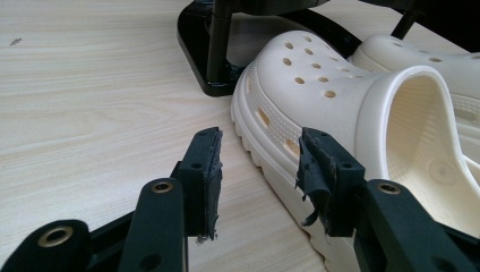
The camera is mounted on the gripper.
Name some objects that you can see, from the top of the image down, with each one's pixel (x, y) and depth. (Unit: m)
1. black metal stand: [203, 27]; 0.316 m
2. white clog shoe: [400, 125]; 0.174 m
3. black metal stand: [153, 237]; 0.065 m

